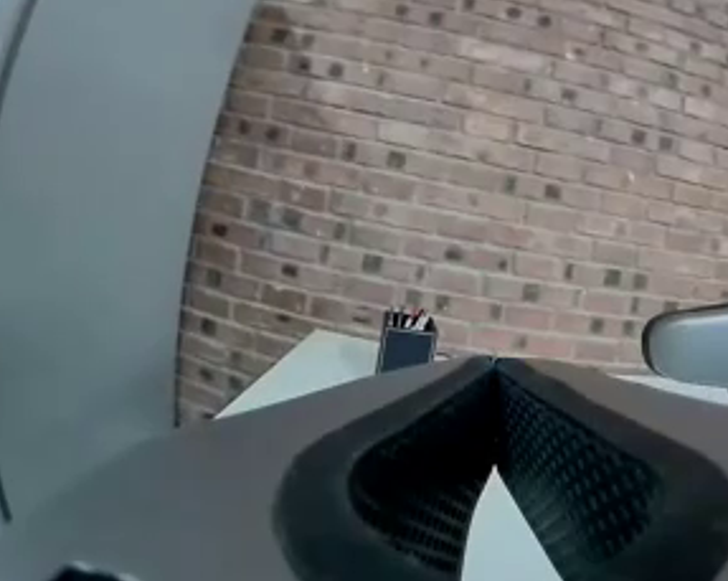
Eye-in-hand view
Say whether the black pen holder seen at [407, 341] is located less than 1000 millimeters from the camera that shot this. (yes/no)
Yes
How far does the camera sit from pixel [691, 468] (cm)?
4.7
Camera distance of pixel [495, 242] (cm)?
81.2
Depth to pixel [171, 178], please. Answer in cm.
73.3
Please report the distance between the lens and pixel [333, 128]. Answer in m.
0.826
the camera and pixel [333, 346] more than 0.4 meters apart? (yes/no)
Yes
